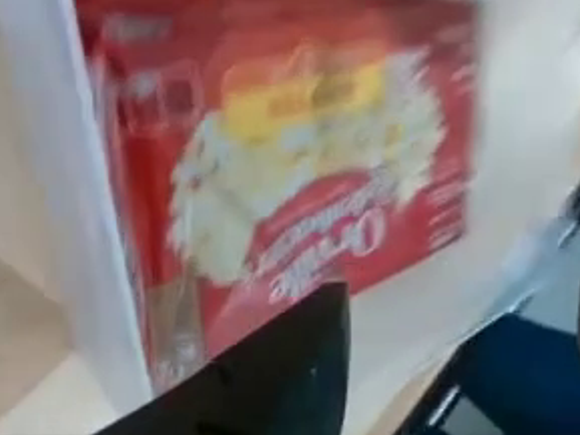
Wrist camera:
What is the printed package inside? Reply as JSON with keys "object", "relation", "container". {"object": "printed package", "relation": "in", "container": "white bin"}
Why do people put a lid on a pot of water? A lid traps heat, so the water boils sooner.
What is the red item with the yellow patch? a box of popcorn
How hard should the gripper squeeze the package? gently, so it isn't crushed
is the camera less than 10 centimetres away from the spot at pixel [133, 201] No
